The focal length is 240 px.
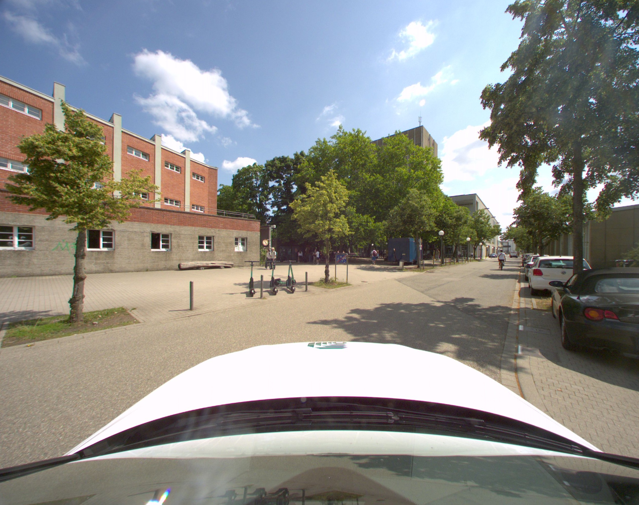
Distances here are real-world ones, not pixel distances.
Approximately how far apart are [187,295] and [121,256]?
9316 mm

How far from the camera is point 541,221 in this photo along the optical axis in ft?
53.7

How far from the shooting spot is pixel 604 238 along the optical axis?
17.8 meters

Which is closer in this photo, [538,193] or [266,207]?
[538,193]

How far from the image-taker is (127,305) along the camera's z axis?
272 inches

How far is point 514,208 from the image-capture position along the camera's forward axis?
17.8 metres

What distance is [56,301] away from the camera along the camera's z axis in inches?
285

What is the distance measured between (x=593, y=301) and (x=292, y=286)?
8.02 meters

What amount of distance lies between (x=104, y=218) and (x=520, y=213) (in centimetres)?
2300

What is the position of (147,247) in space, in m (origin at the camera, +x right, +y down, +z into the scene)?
(-11.35, -0.23, 15.33)

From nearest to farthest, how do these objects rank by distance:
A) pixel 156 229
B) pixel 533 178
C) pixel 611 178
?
pixel 611 178 → pixel 533 178 → pixel 156 229

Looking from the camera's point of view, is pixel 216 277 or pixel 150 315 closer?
pixel 150 315

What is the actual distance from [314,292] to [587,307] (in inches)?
300

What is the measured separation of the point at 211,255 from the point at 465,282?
17.3 meters

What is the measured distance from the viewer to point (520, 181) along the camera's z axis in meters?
9.01

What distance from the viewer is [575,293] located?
150 inches

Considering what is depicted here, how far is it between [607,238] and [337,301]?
23.0 metres

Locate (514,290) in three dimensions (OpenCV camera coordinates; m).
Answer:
(8.05, 1.65, 10.11)

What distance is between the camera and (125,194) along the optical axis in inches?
235

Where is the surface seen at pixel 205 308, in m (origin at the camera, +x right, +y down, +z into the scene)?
(-3.39, 1.63, 6.83)

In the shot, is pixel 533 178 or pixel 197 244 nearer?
pixel 533 178

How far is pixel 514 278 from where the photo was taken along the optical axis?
14964 millimetres

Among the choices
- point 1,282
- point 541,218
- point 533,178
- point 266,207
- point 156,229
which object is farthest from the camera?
point 266,207
